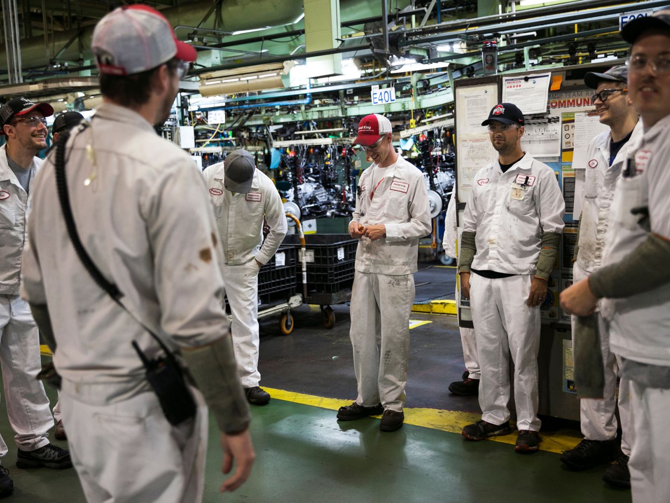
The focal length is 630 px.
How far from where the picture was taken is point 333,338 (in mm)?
7045

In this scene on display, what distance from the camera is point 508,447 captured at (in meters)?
3.95

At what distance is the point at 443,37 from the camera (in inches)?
226

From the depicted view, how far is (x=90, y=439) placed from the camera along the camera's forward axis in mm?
1639

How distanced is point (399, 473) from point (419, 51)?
7.48 metres

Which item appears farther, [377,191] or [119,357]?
[377,191]

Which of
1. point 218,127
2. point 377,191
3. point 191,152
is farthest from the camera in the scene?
point 218,127

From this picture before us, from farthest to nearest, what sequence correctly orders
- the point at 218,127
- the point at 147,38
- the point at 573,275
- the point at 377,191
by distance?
the point at 218,127 → the point at 377,191 → the point at 573,275 → the point at 147,38

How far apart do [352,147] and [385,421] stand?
877 centimetres

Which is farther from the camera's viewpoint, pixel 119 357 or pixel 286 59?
pixel 286 59

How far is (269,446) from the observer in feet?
13.6

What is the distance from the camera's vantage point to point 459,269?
4313 millimetres

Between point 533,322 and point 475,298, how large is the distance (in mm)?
390

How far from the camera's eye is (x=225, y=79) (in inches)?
298

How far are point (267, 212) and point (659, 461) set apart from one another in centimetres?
380

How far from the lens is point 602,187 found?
11.2 feet

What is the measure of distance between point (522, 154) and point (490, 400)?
1.60m

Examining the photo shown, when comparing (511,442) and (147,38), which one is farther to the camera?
(511,442)

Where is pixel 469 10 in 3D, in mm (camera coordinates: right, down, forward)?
(1822, -3269, 8544)

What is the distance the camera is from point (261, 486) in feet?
11.7

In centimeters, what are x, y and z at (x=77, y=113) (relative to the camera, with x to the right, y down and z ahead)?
(-175, -94, 435)

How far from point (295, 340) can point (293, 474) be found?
335cm

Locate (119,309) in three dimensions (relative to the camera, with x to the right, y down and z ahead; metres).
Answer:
(-0.54, 0.14, 1.59)
